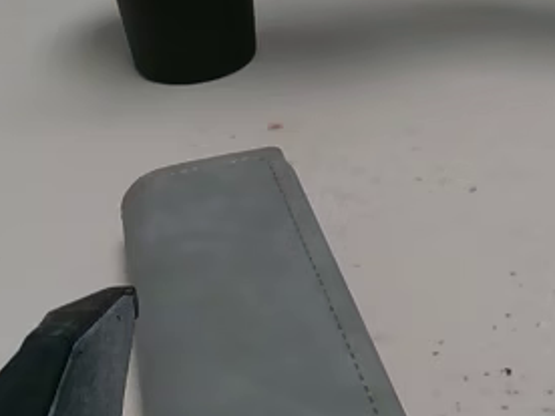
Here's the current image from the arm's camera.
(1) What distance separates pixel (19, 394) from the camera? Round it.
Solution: 9 centimetres.
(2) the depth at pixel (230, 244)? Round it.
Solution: 22 centimetres.
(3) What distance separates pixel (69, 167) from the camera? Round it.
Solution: 31 centimetres from the camera.
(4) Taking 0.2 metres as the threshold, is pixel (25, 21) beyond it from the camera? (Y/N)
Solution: Y.
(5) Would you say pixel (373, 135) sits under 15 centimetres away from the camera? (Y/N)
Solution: N.
